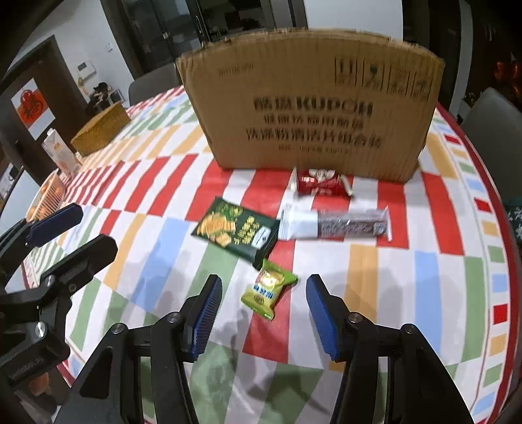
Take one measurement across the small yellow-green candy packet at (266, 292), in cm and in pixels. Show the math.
True span ≈ 4.2 cm
Edge pixels: (254, 312), (282, 268)
Span in pixels = √((282 - 254)² + (312 - 268)²) = 52 px
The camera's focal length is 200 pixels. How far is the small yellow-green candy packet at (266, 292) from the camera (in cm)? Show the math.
Depth = focal length · true span / span in pixels = 200 · 4.2 / 52 = 16.2 cm
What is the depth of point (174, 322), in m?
0.07
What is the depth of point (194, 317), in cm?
7.8
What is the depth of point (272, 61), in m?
0.12
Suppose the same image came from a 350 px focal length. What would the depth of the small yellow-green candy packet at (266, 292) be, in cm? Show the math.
Depth = focal length · true span / span in pixels = 350 · 4.2 / 52 = 28.3 cm
